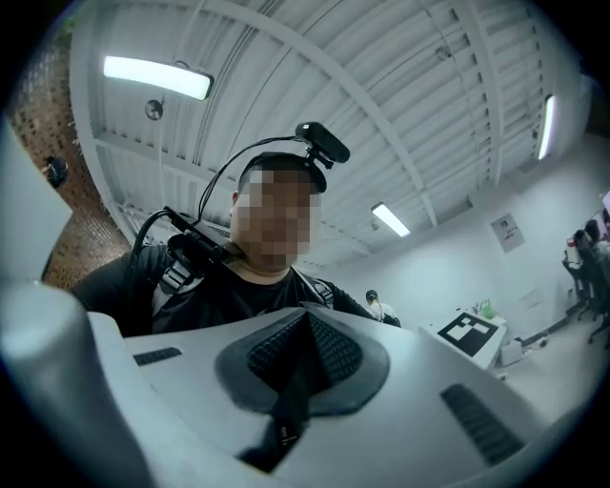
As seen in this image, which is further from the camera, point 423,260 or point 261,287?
point 423,260

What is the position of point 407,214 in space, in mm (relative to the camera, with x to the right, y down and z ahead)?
(1990, -481, 2520)

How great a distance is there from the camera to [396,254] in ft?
10.145

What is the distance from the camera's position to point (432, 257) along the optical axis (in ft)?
7.824

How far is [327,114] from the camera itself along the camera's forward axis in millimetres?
1149

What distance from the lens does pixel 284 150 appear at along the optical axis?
1484 millimetres

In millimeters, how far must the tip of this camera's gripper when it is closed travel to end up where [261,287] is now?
199

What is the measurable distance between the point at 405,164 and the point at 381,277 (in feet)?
8.538

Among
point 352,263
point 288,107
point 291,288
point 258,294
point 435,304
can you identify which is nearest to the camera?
point 258,294

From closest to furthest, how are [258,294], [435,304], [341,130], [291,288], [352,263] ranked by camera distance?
[258,294]
[291,288]
[341,130]
[435,304]
[352,263]

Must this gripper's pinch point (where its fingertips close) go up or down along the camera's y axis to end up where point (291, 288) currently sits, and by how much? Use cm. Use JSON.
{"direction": "down", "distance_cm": 6.0}

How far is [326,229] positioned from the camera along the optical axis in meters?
2.798

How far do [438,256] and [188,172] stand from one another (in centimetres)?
440.3

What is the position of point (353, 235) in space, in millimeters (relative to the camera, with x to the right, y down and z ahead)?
(1044, -72, 3221)

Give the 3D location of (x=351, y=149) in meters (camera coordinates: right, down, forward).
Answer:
(0.505, -1.044, 1.477)

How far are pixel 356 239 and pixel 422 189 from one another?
189.5 cm

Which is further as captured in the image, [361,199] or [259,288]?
[361,199]

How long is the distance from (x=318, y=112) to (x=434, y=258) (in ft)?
10.427

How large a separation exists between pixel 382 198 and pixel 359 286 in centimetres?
232.9

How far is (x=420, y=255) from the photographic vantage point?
260.4 cm

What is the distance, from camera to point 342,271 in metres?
4.144

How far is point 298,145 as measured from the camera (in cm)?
144.4

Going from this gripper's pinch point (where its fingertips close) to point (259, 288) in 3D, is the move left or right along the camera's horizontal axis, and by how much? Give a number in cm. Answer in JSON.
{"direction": "left", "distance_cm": 9.0}

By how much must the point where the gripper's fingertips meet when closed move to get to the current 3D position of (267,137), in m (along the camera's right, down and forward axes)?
(-0.427, -1.144, 1.226)

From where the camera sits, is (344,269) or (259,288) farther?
(344,269)

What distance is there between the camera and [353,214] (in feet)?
8.418

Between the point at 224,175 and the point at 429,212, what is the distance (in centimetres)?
336.6
